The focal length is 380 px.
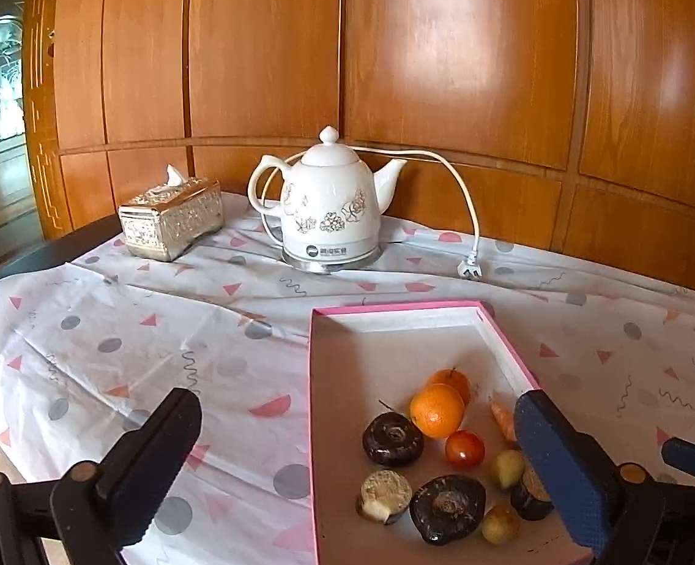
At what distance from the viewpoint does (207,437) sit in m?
0.271

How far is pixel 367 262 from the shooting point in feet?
1.838

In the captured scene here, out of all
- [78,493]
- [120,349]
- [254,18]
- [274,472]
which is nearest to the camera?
[78,493]

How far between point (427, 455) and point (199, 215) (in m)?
0.543

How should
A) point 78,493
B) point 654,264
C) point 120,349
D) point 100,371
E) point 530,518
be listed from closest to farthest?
point 78,493 < point 530,518 < point 100,371 < point 120,349 < point 654,264

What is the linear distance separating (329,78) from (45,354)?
600 mm

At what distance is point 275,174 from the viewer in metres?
0.632

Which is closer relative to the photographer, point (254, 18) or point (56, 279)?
point (56, 279)

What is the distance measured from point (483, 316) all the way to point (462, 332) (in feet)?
0.097

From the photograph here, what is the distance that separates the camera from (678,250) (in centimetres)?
44.8

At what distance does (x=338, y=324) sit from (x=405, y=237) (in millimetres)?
267

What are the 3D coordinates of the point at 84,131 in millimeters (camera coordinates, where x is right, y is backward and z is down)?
(-828, -899, -471)

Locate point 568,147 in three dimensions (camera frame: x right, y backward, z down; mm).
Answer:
(334, -475, -206)

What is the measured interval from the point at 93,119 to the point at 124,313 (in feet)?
2.693

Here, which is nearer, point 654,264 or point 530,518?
point 530,518

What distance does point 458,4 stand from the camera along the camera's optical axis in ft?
1.443

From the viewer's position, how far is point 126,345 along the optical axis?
1.231ft

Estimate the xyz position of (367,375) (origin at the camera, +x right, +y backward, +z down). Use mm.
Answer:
(19, -342, 86)

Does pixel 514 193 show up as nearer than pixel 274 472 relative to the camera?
No

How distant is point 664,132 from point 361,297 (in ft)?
1.740

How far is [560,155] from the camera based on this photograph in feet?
1.593

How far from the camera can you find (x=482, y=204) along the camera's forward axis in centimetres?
57.3

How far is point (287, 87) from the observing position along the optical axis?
617 mm
